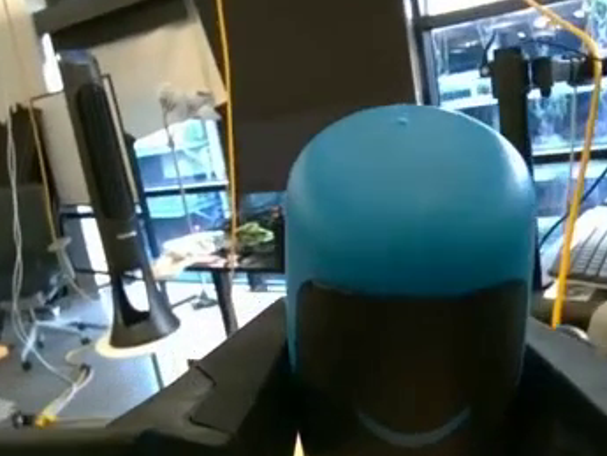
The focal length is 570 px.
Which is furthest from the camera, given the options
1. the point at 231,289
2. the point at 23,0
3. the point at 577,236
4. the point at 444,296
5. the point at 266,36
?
the point at 23,0

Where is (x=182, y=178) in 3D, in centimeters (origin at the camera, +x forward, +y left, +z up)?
(446.1, 92.8, 38.0)

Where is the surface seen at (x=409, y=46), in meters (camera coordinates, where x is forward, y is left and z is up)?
(3.255, -0.612, 1.044)

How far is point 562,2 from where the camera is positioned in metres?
2.951

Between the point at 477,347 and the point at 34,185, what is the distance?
4.316m

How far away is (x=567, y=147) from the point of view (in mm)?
2792

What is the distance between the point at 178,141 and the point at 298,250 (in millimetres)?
4441

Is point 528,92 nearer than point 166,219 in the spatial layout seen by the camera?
Yes

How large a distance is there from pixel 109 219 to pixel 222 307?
35.79 inches

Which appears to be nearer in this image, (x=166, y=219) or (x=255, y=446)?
(x=255, y=446)

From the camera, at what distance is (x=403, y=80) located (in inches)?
130.30

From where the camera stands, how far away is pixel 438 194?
71mm

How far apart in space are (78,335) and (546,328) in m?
4.222

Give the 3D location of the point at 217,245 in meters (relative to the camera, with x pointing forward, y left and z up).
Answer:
(2.643, 0.390, -0.081)

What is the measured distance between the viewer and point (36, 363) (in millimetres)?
3680

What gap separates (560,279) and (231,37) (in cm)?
334.3

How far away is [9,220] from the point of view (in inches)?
151.12

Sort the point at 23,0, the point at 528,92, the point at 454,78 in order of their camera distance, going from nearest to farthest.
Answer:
the point at 528,92
the point at 454,78
the point at 23,0

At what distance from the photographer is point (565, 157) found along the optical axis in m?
2.809

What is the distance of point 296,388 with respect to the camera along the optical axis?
89 millimetres

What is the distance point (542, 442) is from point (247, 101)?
3884mm

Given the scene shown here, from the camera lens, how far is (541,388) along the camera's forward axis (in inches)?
3.25

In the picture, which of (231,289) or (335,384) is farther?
(231,289)
